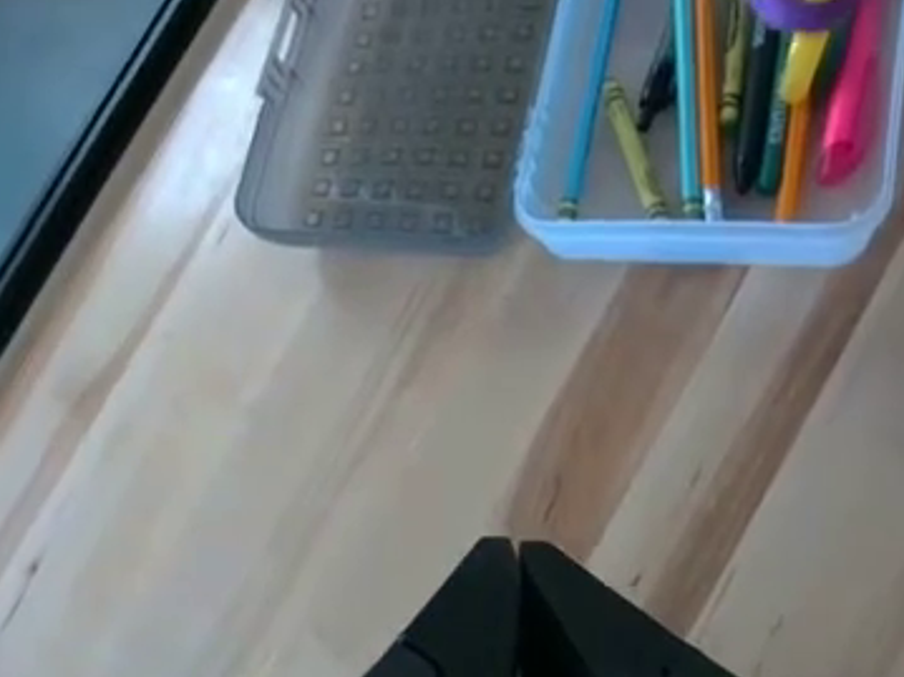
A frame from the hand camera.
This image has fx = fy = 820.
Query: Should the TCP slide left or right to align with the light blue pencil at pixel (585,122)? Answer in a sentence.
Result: In this image, the light blue pencil at pixel (585,122) sits on the gripper's right.
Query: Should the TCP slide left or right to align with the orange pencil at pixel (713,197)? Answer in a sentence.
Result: In this image, the orange pencil at pixel (713,197) sits on the gripper's right.
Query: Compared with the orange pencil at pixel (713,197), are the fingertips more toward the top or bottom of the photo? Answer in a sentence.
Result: The fingertips are nearer the bottom of the photo than the orange pencil at pixel (713,197).
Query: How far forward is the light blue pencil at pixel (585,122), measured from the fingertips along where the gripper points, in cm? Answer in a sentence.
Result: The gripper's remaining advance to be level with the light blue pencil at pixel (585,122) is 27.4 centimeters.
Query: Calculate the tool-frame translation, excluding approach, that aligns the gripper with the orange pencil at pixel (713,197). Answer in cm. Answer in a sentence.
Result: It's 9.1 centimeters to the right and 3.7 centimeters up in the gripper's frame.
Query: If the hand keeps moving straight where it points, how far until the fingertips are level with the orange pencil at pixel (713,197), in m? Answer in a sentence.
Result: Along the tool axis, the orange pencil at pixel (713,197) sits beyond the tool tip by 0.233 meters.
